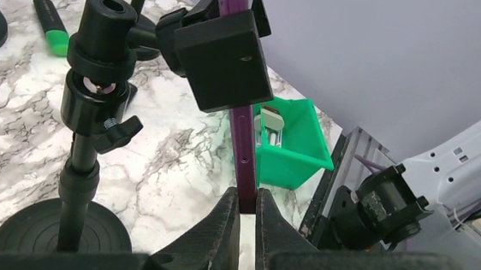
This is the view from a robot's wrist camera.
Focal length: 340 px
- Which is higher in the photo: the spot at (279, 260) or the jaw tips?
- The jaw tips
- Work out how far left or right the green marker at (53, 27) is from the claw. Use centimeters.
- Left 26.9 cm
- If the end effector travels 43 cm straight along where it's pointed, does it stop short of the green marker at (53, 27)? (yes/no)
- No
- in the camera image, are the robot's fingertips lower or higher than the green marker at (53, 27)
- Lower
